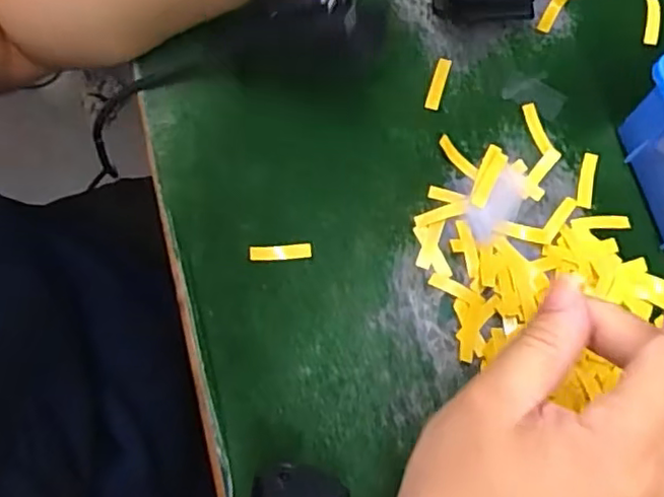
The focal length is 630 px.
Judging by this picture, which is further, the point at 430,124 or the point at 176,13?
the point at 430,124

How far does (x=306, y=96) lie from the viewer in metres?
0.330

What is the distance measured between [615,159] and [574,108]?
0.115ft

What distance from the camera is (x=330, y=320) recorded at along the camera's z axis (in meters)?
0.301

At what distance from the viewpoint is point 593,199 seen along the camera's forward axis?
0.318 metres

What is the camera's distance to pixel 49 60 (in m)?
0.332

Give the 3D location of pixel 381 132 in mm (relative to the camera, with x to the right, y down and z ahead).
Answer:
(26, -60, 325)

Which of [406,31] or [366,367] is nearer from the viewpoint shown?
[366,367]

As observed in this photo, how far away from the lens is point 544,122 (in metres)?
0.328

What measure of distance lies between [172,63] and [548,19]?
20.4cm

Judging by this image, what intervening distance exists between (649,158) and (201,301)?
0.765ft

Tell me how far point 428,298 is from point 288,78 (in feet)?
0.452

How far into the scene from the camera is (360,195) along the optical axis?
315mm

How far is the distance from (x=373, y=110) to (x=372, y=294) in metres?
0.099

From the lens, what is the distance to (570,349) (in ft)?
0.645

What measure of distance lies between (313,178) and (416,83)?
0.254 ft

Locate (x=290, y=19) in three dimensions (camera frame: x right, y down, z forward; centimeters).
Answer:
(-2.3, -12.6, 34.4)

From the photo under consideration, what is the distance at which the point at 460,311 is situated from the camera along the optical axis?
0.300 metres

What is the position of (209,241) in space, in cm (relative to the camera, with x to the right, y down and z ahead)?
(-6.0, -0.3, 30.8)

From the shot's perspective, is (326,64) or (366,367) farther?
(326,64)

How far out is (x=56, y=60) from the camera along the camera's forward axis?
332 mm
